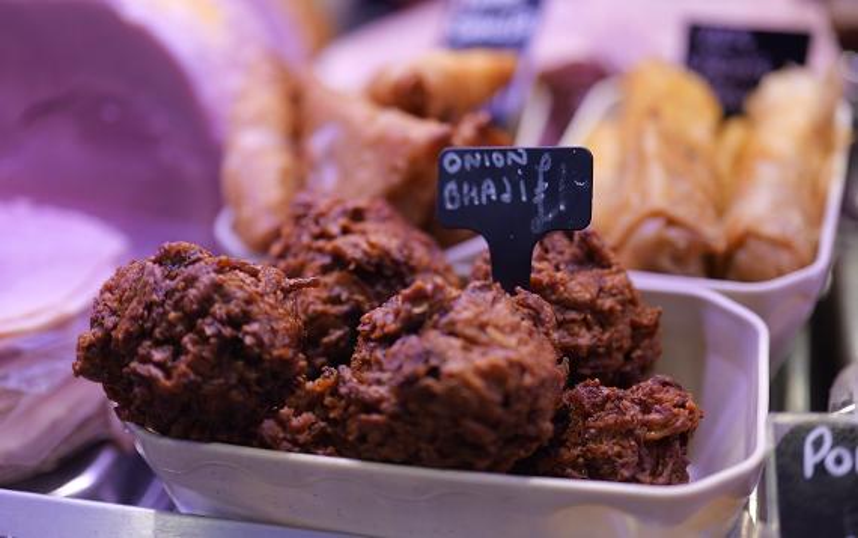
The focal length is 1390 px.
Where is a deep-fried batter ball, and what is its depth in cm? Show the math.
Location: (194, 342)
Edges: (80, 336), (303, 357)
Size in pixels = √((303 - 80)² + (357 - 336)²) = 224 px
Physical size ≈ 7.3 cm
Distance = focal length × physical size / size in pixels = 1390 × 7.3 / 224 = 45.3 cm
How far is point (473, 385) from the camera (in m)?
0.420
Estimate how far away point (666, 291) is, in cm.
55.5
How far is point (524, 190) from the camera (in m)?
0.495
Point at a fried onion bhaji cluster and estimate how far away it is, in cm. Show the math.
Location: (441, 383)
Edges: (264, 431), (556, 353)
Size in pixels = √((556 - 264)² + (431 - 353)²) = 302 px
Physical size ≈ 9.4 cm
Distance = focal length × physical size / size in pixels = 1390 × 9.4 / 302 = 43.3 cm
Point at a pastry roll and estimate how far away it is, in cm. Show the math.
Location: (781, 177)
Edges: (757, 279), (804, 70)
Size in pixels = √((804 - 757)² + (279 - 70)²) = 214 px
Physical size ≈ 10.2 cm
Distance = focal length × physical size / size in pixels = 1390 × 10.2 / 214 = 66.3 cm
